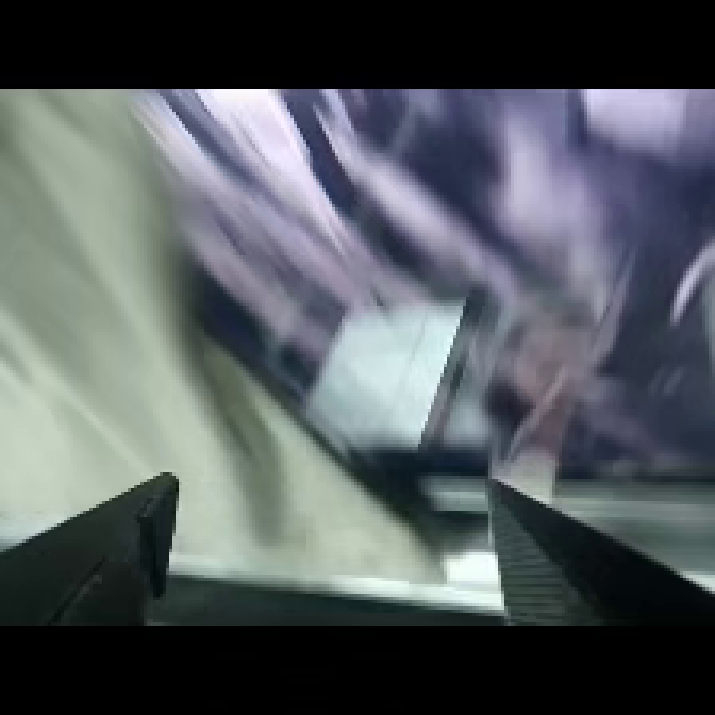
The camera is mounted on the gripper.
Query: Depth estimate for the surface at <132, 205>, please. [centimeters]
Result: 21
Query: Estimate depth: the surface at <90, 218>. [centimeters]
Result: 22
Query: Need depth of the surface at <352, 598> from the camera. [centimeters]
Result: 34
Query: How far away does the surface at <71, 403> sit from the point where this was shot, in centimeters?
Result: 31
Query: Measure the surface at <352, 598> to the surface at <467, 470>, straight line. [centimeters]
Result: 12
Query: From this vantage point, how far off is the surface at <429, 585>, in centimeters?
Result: 32
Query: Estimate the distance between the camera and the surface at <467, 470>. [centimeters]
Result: 25
